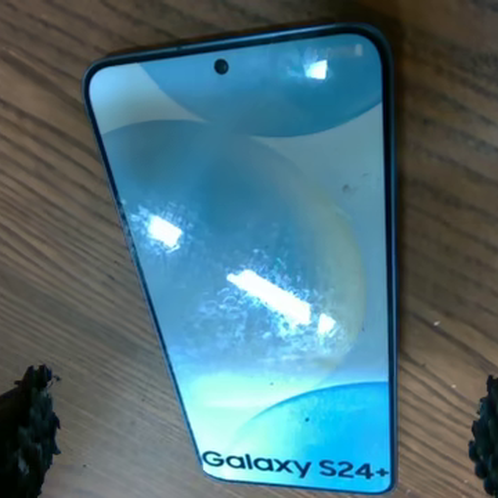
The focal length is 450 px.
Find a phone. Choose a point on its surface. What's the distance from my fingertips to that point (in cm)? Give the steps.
Where the fingertips would meet: pixel (266, 408), depth ≈ 9.5 cm
Phone: pixel (244, 119), depth ≈ 10.7 cm
Ahead = object depth − fingertip depth = 10.7 − 9.5 = 1.2 cm
Right of the fingertips ≈ -0.5 cm
Down from the fingertips ≈ -6.5 cm
Distance = √(ahead² + right² + down²) = √(1.2² + (-0.5)² + (-6.5)²) = 6.6 cm
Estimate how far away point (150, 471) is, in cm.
19.7
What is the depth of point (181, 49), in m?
0.104
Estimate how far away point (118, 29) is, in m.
0.112
